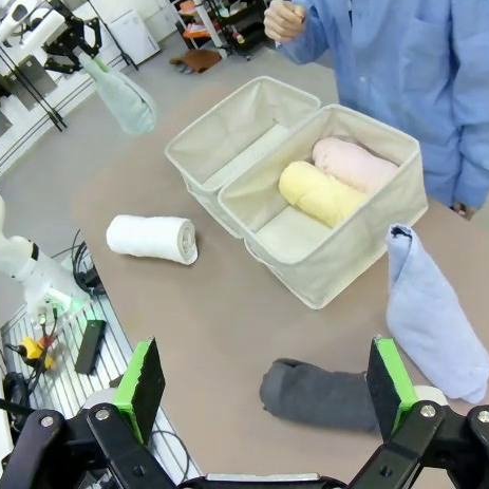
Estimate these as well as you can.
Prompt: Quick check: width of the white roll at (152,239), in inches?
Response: approximately 3.2 inches

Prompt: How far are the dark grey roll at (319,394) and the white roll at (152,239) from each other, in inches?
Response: approximately 17.6 inches

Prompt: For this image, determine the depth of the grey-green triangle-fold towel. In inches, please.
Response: approximately 24.8 inches

